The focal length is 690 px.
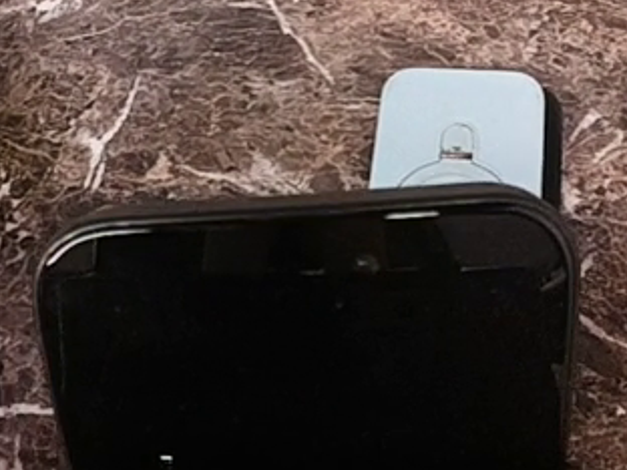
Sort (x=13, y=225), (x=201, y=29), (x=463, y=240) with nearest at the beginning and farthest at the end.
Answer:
(x=463, y=240)
(x=13, y=225)
(x=201, y=29)

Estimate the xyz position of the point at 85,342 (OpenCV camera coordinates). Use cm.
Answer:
(-3.0, 1.5, 8.8)

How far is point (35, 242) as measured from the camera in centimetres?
33.3

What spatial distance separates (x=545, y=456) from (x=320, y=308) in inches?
1.53

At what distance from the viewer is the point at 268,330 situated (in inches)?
3.49

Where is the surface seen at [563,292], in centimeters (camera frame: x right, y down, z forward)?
(3.3, 0.8, 8.8)

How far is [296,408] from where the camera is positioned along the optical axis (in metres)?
0.090

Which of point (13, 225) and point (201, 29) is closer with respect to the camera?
point (13, 225)

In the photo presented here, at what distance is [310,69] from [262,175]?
65mm

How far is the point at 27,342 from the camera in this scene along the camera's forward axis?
12.33 inches

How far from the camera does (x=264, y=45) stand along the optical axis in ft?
1.176

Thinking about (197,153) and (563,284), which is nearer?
(563,284)

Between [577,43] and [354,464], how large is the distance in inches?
12.09

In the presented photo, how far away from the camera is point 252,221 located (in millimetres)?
87

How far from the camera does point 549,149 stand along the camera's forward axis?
294 millimetres

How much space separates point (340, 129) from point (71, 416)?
0.852 ft

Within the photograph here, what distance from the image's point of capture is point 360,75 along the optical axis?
1.129 feet

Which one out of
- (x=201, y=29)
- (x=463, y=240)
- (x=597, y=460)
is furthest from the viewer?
(x=201, y=29)

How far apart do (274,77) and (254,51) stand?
0.071 feet

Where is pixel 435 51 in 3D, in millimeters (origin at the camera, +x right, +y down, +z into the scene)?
(63, -95, 344)

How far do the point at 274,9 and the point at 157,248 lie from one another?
30.8cm

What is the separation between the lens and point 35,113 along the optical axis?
36.4cm
